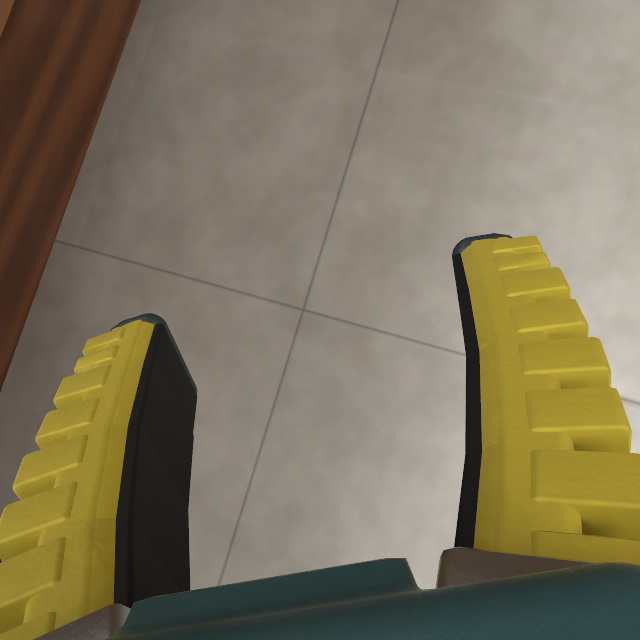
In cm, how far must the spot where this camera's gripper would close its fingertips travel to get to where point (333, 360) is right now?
105.2

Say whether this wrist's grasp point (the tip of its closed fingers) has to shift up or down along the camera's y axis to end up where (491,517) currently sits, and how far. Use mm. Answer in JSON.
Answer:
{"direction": "down", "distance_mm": 21}

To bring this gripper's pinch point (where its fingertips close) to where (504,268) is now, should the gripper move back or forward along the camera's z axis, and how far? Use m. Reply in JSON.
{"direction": "back", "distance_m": 0.028}

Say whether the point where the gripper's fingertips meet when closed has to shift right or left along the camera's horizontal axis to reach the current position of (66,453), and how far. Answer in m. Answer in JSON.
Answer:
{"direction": "left", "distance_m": 0.044}

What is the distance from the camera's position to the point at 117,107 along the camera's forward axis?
137.7cm

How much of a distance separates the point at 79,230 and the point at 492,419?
56.26 inches

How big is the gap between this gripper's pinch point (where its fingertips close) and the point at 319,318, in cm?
106.7

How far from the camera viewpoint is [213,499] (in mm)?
1185

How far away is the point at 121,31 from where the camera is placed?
0.673 metres

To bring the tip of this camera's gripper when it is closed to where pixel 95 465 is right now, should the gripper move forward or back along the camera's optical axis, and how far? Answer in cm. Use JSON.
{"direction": "back", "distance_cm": 4.9}

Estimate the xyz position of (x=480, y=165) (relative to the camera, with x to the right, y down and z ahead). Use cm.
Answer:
(35.8, -34.5, 120.1)

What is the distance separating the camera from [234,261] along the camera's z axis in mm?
1261

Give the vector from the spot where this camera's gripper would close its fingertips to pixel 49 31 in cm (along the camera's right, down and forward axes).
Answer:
(-28.5, -30.8, 42.8)

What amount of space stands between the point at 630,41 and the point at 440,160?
48.6 cm

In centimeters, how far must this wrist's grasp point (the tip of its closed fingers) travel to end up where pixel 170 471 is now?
5.0

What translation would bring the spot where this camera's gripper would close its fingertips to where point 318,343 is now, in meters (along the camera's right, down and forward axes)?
(-0.002, 0.049, 1.059)

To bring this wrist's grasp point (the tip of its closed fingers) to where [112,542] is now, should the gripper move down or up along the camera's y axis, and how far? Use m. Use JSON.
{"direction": "down", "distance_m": 0.029}

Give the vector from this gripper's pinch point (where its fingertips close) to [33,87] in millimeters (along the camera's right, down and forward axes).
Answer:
(-301, -249, 428)

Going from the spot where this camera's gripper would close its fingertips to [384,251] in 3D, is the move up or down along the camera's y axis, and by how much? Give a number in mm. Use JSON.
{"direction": "up", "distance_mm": 157}

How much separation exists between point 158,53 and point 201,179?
1.224ft
